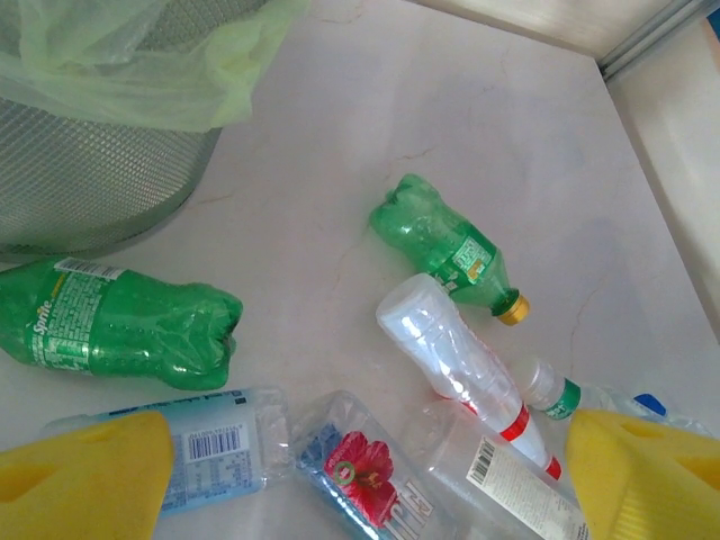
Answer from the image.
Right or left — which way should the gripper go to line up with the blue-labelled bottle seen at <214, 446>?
Left

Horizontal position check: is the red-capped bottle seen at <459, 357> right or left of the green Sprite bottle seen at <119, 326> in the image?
Right

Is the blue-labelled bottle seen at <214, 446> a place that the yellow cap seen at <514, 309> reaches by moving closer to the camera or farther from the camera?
Closer

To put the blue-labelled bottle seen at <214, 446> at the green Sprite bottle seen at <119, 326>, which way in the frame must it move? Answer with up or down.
Up

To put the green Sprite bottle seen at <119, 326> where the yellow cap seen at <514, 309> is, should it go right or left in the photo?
Right

